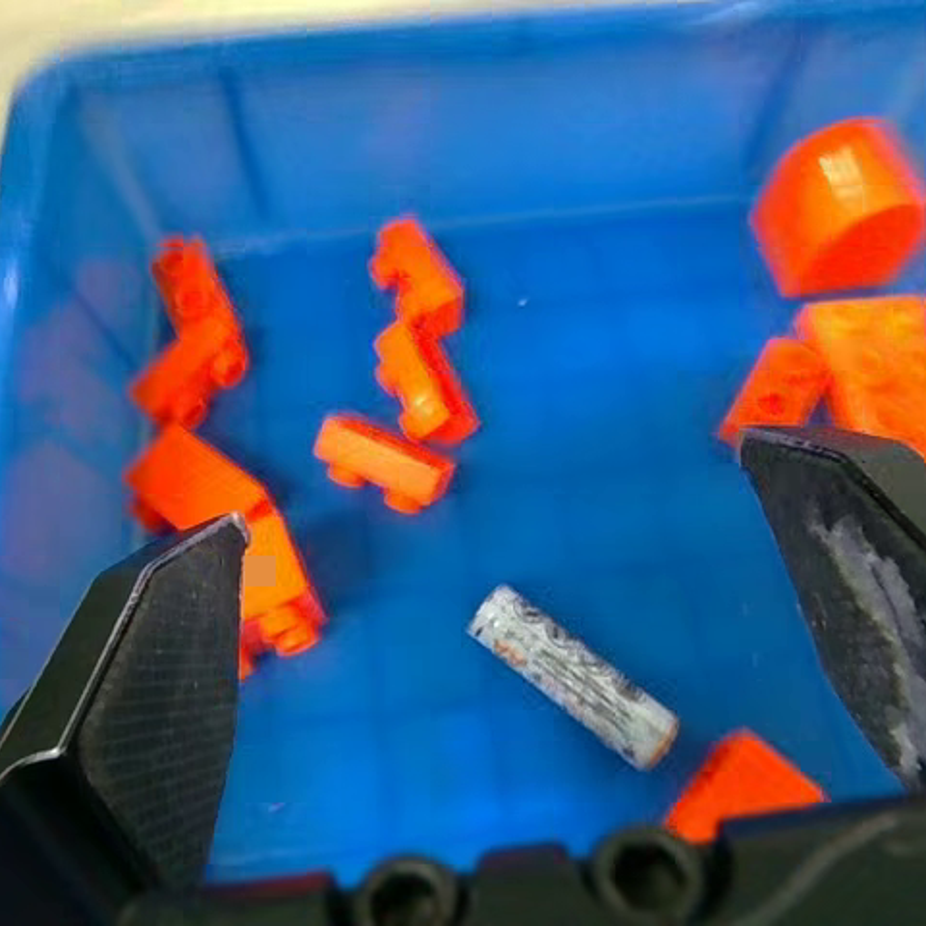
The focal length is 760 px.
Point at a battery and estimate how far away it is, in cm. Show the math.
Location: (517, 631)
Opposite edges: (483, 606), (666, 750)
Size in pixels = sqrt((666 - 483)**2 + (750 - 606)**2) = 233 px
Actual size ~ 4.9 cm
Depth = focal length * actual size / size in pixels = 760 * 4.9 / 233 = 16.0 cm
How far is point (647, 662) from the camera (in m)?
0.176
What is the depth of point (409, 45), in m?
0.179
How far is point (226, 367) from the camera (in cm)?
20.1
